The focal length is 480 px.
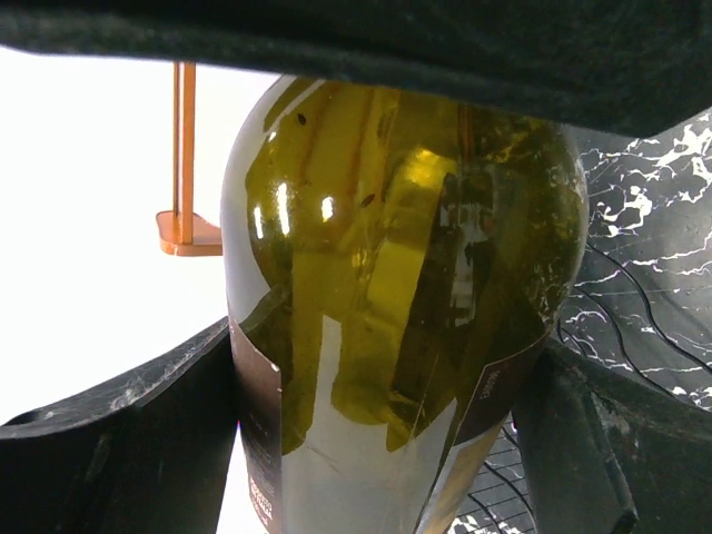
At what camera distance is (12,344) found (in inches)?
21.17

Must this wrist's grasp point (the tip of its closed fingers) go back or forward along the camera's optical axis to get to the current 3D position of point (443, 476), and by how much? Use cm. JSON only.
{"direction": "back", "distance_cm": 4.9}

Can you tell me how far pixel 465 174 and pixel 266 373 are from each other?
0.169 ft

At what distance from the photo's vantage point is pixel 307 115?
0.074 meters

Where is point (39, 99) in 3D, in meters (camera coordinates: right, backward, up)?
(-0.363, -0.572, 0.192)

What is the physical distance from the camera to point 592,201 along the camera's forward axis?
37.8cm

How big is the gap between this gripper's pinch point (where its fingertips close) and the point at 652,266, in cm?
27.8

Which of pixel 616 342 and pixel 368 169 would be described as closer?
pixel 368 169

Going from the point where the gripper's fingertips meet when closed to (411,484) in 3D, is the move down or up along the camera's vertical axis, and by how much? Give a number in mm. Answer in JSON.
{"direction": "down", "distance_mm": 26}

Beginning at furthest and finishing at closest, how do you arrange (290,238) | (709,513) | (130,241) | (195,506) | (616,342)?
(130,241)
(616,342)
(195,506)
(290,238)
(709,513)

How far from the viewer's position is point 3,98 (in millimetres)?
558

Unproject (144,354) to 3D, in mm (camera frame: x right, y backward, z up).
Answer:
(-252, -588, -105)

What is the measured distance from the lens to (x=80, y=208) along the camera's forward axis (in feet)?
1.899

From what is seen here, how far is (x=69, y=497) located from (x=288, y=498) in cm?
5.5

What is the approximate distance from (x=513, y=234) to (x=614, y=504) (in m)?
0.049

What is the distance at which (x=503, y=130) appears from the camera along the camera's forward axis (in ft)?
0.235

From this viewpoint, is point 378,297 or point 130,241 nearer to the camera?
point 378,297

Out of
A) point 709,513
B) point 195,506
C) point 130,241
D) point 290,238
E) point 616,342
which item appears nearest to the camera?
point 709,513

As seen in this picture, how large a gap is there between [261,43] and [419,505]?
99 millimetres

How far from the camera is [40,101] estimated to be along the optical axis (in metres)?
0.573

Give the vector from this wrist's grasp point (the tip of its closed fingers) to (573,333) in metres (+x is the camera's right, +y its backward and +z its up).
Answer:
(0.178, -0.248, -0.037)

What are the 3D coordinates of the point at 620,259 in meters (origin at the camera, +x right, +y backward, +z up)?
(0.203, -0.356, 0.006)

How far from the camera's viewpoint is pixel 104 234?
586mm

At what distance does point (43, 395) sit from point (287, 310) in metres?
0.584

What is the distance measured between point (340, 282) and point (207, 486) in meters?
0.073

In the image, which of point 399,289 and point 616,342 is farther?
point 616,342

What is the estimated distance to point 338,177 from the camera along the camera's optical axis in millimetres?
72
